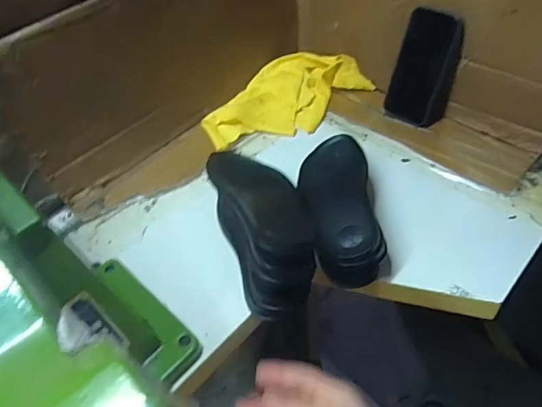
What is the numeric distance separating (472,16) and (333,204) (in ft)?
1.17

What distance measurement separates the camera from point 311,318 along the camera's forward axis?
107.4 centimetres

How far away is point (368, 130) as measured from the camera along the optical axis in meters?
0.72

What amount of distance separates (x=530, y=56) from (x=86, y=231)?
66.3cm

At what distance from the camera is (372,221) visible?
1.646 ft

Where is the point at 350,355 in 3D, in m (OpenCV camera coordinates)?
(0.225, 0.430, 1.228)

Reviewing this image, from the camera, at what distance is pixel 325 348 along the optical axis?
1.24 metres

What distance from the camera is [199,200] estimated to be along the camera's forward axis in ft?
2.10

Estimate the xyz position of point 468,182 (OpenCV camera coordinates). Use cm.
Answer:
(28.2, -3.0, 61.9)

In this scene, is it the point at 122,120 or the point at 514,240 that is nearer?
the point at 514,240

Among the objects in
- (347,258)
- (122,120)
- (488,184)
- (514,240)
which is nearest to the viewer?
(347,258)

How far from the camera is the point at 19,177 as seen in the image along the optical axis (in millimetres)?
595

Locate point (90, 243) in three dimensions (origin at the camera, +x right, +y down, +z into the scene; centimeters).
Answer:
(-25.2, 5.6, 60.6)

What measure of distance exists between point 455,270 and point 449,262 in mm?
13

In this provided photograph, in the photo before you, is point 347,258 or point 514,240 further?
point 514,240

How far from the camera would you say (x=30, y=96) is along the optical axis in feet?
1.85

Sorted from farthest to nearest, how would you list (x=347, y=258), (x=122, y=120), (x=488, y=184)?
(x=122, y=120), (x=488, y=184), (x=347, y=258)

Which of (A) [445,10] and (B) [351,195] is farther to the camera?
(A) [445,10]

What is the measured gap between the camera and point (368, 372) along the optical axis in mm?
1209

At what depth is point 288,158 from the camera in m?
0.70

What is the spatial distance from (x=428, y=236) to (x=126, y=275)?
392 millimetres

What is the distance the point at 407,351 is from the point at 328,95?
81.7 centimetres

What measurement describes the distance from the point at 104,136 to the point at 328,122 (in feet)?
1.20
